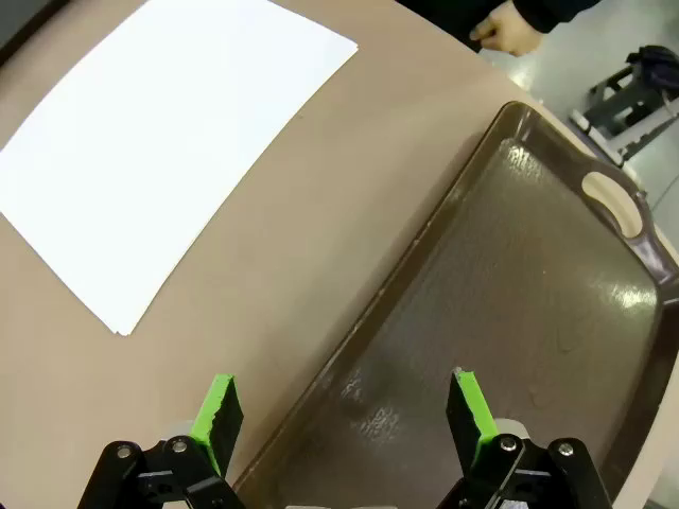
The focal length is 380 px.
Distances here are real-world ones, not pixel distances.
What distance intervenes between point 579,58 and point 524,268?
2083 mm

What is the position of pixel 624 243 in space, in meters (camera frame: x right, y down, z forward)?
(0.270, -0.022, 0.295)

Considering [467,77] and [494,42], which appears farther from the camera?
[494,42]

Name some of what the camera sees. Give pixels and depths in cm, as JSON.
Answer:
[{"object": "documents", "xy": [160, 139], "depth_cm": 25.5}]

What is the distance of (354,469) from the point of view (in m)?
0.230

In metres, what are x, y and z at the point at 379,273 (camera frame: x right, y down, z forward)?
(0.026, 0.004, 0.261)

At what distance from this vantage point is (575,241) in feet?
0.939

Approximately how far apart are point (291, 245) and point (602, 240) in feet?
0.895

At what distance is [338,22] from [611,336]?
14.68 inches

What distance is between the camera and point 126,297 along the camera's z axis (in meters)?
0.233

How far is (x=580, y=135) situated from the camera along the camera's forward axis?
1460 millimetres

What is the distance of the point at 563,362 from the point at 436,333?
117 mm

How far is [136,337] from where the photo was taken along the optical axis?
0.752 feet

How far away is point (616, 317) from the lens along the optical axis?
0.918 ft

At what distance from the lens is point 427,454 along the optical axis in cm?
23.8

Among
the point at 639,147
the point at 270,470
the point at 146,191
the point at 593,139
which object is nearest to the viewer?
the point at 270,470

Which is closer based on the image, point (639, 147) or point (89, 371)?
point (89, 371)

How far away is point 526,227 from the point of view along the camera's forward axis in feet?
0.919
